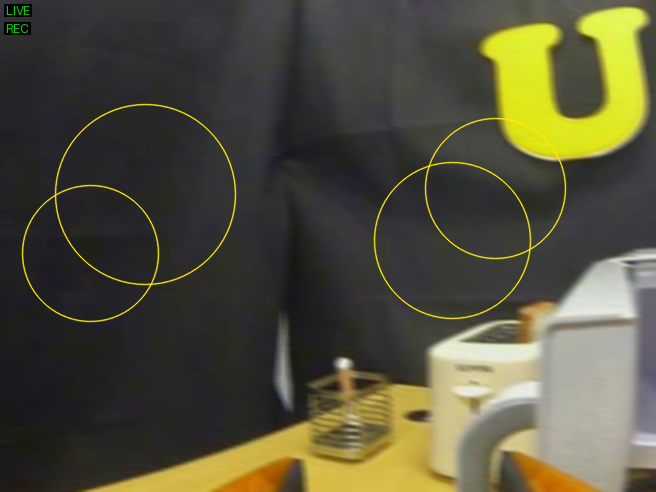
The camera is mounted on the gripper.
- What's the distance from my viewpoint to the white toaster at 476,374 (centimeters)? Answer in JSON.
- {"estimate_cm": 49.4}
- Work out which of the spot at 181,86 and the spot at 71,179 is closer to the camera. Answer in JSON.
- {"estimate": "spot at 71,179"}
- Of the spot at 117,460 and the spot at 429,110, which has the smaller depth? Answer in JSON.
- {"estimate": "spot at 117,460"}
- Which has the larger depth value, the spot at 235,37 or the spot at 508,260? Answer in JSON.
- {"estimate": "spot at 235,37"}
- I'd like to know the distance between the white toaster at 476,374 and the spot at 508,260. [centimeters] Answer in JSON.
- {"estimate_cm": 49.8}
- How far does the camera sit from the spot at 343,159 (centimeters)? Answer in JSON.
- {"estimate_cm": 116.3}
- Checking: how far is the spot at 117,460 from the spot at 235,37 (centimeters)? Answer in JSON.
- {"estimate_cm": 100.5}
